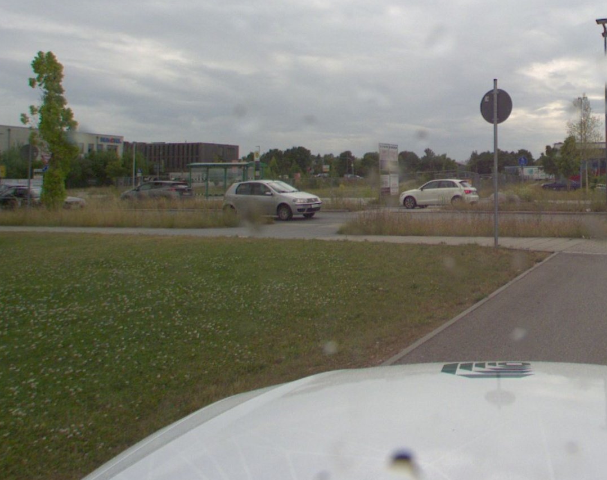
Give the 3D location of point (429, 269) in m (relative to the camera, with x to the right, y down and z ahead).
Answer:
(1.79, 0.44, 7.72)

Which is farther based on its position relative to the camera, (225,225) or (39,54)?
(39,54)

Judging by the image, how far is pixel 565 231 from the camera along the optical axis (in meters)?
11.4

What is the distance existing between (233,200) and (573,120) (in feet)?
75.3

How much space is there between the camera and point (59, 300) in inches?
276

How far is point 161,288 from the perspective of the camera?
7.47 meters

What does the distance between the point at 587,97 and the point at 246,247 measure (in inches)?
1146

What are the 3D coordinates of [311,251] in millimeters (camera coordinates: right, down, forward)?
(238, 191, 9714)

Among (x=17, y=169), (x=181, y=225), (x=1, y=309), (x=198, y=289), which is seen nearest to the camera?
(x=1, y=309)

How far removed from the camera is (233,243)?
11134mm

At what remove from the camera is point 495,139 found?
8601mm

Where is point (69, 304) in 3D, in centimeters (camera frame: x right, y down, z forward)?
(-224, 59, 688)

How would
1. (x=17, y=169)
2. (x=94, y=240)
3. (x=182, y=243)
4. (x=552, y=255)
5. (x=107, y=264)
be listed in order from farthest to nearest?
1. (x=17, y=169)
2. (x=94, y=240)
3. (x=182, y=243)
4. (x=107, y=264)
5. (x=552, y=255)

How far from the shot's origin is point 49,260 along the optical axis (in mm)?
10113

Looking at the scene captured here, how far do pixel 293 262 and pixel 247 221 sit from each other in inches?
409

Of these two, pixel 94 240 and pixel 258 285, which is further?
pixel 94 240

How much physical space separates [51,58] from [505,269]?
20182 millimetres

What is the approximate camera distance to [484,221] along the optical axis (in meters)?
13.1

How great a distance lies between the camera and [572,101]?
31.2m

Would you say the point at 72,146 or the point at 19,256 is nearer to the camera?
the point at 19,256

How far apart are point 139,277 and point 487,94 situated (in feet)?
18.8

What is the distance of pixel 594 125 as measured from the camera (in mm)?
30872

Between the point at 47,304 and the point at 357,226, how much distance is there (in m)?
9.28
